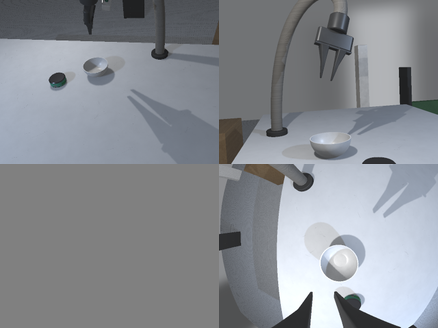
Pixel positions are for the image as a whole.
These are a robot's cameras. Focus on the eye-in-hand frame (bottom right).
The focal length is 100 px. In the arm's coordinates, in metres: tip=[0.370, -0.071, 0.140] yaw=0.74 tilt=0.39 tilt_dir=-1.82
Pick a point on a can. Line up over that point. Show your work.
Can: at (354, 300)
Spot straight below the gripper: (340, 256)
Error right in the picture ≈ 0.081 m
Error up in the picture ≈ -0.172 m
Picture right, in the arm's axes = (cos(yaw), sin(yaw)) = (cos(0.74), sin(0.74)) = (0.738, 0.674)
Picture up, in the arm's axes = (-sin(yaw), cos(yaw)) = (-0.674, 0.738)
Move = error right × picture right + error up × picture up = 0.081 × (0.738, 0.674) + (-0.172) × (-0.674, 0.738) = (0.176, -0.072) m
New position = tip + move = (0.370, -0.071) + (0.176, -0.072) = (0.546, -0.143) m
Length of the move = √(0.176² + (-0.072)²) = 0.190 m
Lined up already (within 0.02 m)? 0.190 ≥ 0.02, so no
